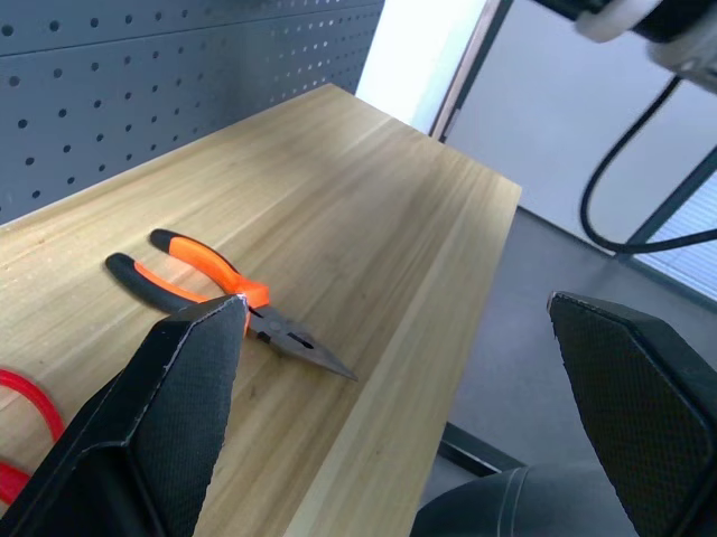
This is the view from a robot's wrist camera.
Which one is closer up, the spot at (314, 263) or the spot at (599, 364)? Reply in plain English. The spot at (599, 364), I think.
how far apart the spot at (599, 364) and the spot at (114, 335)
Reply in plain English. Just about 23.8 cm.
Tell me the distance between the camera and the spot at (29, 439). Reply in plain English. Estimated at 19.1 cm.
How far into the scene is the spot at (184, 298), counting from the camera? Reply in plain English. 25.3 cm from the camera.
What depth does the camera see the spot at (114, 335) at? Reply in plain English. Roughly 23.9 cm from the viewpoint.
